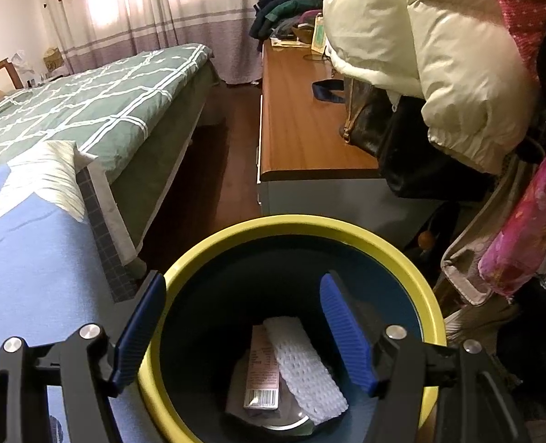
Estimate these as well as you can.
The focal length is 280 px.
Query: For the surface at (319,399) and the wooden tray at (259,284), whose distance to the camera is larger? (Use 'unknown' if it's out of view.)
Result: unknown
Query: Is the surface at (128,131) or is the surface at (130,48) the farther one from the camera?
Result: The farther one is the surface at (130,48).
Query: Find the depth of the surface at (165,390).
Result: About 16.2 cm from the camera.
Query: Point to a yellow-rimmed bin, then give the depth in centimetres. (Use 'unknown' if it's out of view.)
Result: (425,295), 20.1 cm
